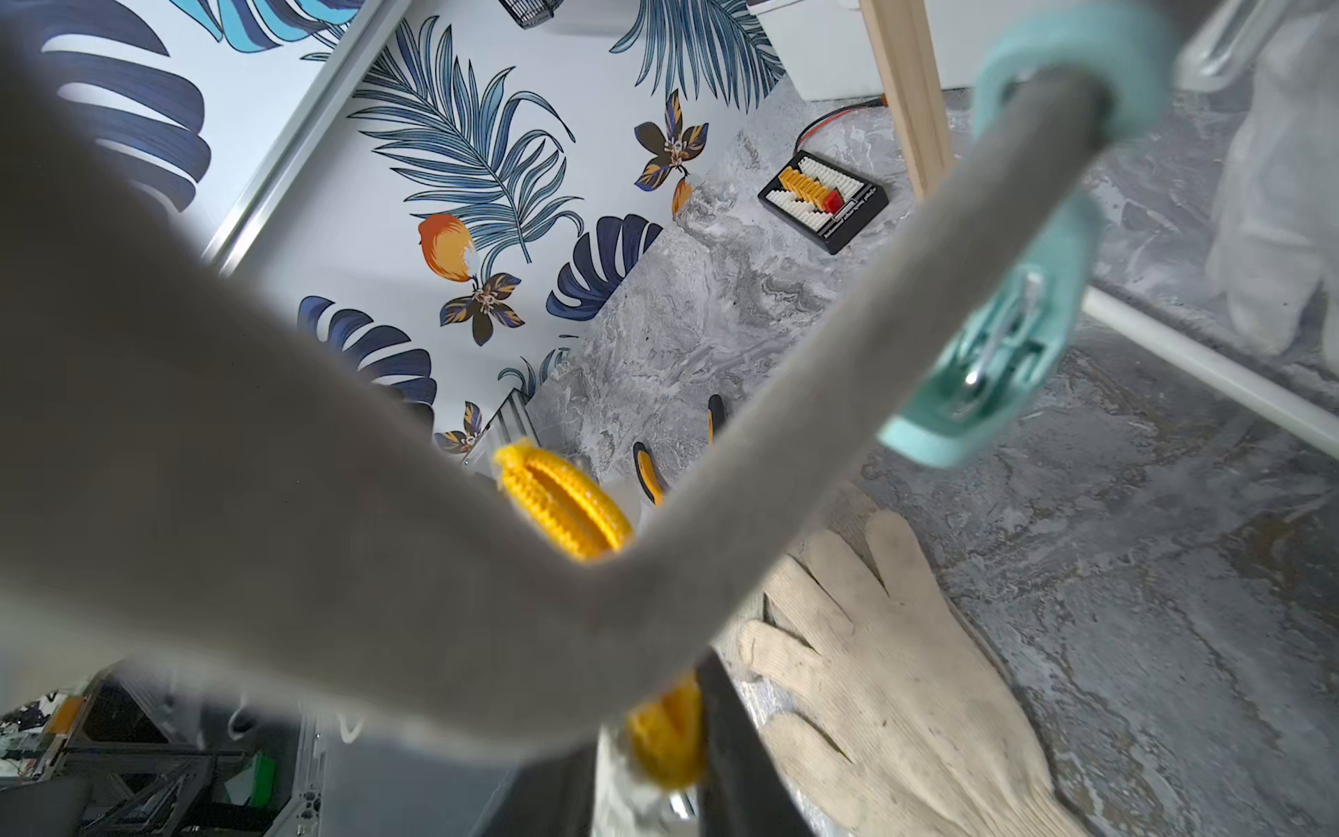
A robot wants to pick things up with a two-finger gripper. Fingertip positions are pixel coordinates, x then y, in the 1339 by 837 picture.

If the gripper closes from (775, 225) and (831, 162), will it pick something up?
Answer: Yes

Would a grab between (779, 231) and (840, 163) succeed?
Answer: Yes

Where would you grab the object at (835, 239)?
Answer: [[783, 234], [849, 167]]

